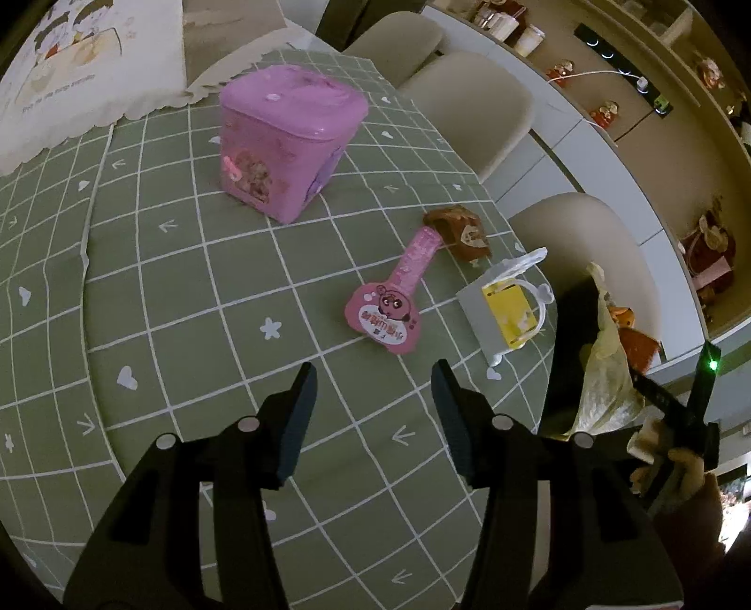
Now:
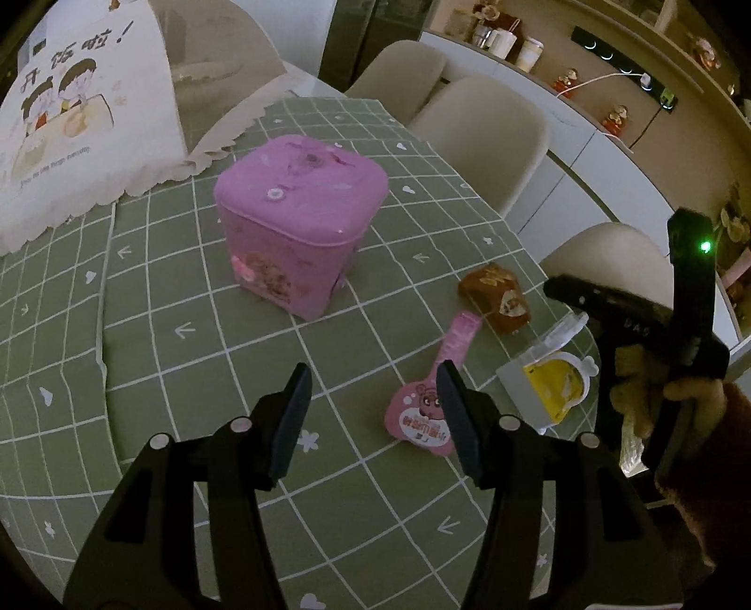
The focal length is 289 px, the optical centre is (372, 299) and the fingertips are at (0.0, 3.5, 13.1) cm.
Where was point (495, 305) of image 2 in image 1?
[457, 232]
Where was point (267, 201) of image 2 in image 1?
[265, 101]
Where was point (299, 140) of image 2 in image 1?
[297, 68]
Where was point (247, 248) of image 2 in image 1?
[239, 146]
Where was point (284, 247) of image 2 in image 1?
[273, 141]
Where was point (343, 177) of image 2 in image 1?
[332, 97]
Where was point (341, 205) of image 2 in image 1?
[327, 113]
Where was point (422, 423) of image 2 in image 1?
[380, 319]
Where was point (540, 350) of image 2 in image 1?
[498, 268]
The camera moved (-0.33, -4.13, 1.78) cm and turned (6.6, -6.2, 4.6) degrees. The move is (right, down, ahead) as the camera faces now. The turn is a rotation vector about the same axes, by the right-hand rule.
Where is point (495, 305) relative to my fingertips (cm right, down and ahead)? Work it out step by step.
Same point in image 1: (457, 232)
Lens distortion: too large to triangulate
Estimated depth ~ 21.9 cm
Right of the camera ~ 10.0 cm
Down from the camera ~ 0.4 cm
From the fingertips = (right, down, depth) - fingertips = (10.0, 0.4, 21.9) - (0.0, 3.5, 13.1) = (10.0, -3.1, 8.8) cm
If I closed now, would that point be between the fingertips? no
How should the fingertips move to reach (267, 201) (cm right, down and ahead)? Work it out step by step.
Same point in image 1: (265, 101)
Lens distortion: too large to triangulate
Estimated depth ~ 11.6 cm
Right of the camera ~ -4.6 cm
Down from the camera ~ -4.3 cm
From the fingertips = (right, down, depth) - fingertips = (-4.6, -4.3, 11.6) - (0.0, 3.5, 13.1) = (-4.6, -7.8, -1.5) cm
If I closed now, would that point be between the fingertips? no
